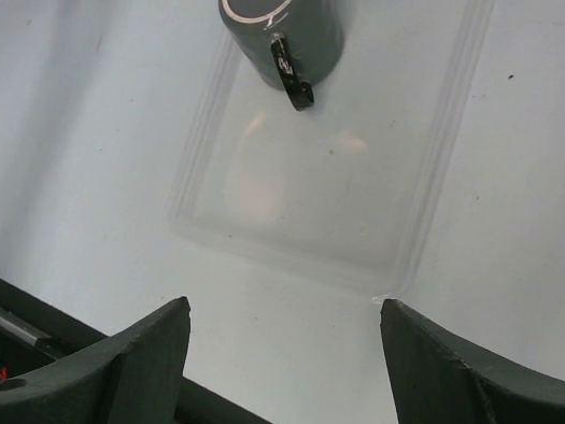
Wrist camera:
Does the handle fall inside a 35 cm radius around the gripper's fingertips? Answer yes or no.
yes
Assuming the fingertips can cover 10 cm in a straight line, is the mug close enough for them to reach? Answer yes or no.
no
